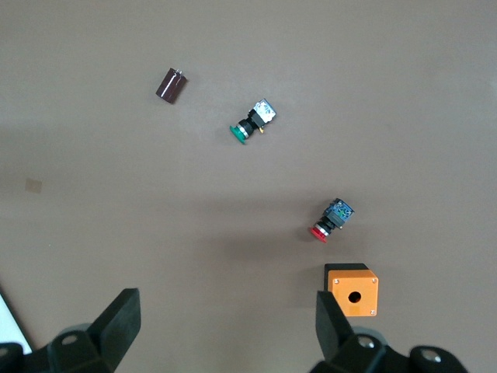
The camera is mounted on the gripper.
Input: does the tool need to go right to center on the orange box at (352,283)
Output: Yep
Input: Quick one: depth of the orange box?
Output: 19.8 in
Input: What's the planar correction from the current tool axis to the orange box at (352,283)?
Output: Right by 7.3 in and down by 5.5 in
